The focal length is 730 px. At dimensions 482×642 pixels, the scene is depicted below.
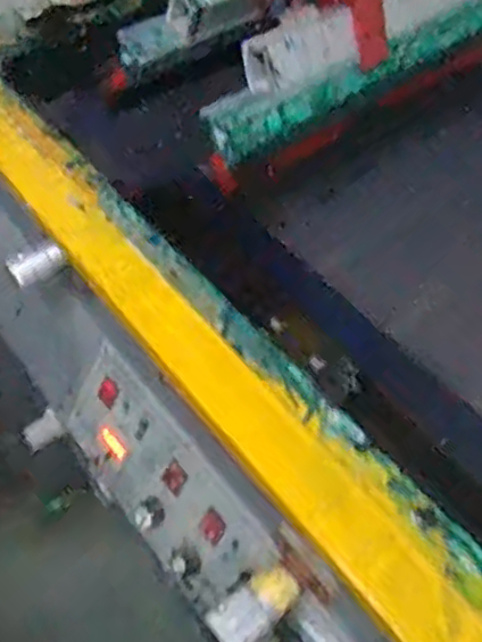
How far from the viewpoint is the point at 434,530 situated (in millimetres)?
460

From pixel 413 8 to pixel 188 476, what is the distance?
1.536 feet

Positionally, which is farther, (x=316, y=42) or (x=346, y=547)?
(x=316, y=42)

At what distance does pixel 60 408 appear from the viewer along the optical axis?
0.842 metres

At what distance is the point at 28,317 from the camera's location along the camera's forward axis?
0.863m

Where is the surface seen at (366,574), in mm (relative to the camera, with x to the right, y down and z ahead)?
(70, 139, 427)

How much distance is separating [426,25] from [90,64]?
16.59 inches

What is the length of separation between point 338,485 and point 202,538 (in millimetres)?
279

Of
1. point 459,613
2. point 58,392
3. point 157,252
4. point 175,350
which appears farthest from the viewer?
point 58,392

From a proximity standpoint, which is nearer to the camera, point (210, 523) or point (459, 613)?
point (459, 613)

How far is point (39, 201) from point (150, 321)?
152 millimetres

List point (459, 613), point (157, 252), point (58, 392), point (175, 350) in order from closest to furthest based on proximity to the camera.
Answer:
1. point (459, 613)
2. point (175, 350)
3. point (157, 252)
4. point (58, 392)

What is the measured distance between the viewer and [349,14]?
56.8cm

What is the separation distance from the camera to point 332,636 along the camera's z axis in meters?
0.614

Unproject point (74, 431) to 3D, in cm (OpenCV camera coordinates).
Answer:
(-18.2, 11.8, 81.0)

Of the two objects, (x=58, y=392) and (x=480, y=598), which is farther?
(x=58, y=392)

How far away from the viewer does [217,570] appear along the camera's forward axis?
69.8 centimetres

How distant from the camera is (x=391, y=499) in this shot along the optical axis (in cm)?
47.0

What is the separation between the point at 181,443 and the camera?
70.6 cm

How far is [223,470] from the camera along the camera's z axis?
0.693 m

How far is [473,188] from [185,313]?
0.304 meters

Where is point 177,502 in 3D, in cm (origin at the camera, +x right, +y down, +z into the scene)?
(-6.1, 17.1, 71.7)

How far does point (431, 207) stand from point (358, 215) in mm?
64
